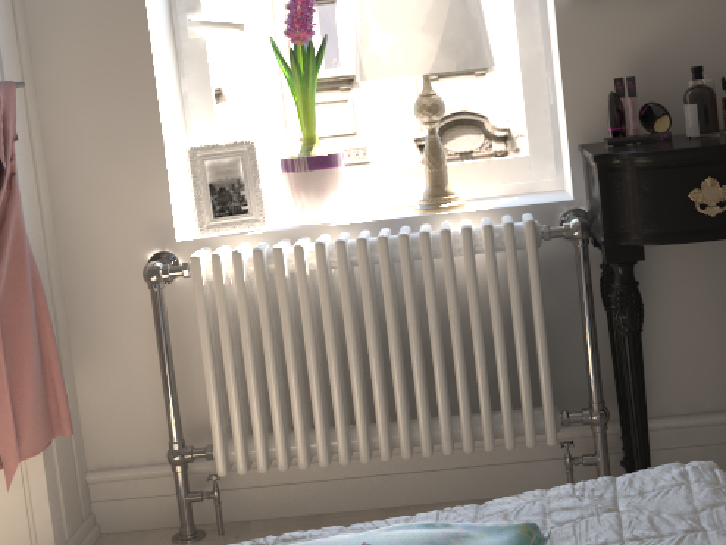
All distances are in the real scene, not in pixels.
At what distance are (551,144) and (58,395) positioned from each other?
1.34 metres

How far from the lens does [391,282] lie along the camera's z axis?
9.61ft

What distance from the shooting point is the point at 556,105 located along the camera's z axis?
128 inches

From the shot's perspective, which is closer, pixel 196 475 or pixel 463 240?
pixel 463 240

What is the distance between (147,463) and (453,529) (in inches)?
83.6

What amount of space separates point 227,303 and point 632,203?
946mm

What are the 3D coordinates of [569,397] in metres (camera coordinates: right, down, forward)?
(0.49, 0.30, 3.10)

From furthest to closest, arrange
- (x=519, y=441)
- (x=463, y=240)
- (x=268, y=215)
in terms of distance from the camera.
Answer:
(x=268, y=215), (x=519, y=441), (x=463, y=240)

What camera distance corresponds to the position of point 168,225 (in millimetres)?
3111

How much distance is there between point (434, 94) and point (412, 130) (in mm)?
214

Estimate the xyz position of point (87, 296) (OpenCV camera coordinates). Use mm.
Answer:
(-663, 55, 3156)

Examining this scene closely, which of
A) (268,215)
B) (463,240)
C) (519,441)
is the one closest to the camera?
(463,240)

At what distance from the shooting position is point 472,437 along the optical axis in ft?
9.75

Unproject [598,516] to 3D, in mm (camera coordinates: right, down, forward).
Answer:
(250, 258, 1386)

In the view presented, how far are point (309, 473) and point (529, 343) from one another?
619 millimetres

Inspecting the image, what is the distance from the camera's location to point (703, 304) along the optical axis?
3.04 metres

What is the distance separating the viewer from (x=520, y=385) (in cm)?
294

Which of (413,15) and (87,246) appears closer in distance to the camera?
(413,15)

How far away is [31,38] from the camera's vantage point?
3.07m

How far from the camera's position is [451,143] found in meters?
3.28

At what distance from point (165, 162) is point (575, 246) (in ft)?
3.23

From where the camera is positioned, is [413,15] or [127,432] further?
[127,432]

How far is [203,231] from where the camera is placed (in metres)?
3.13
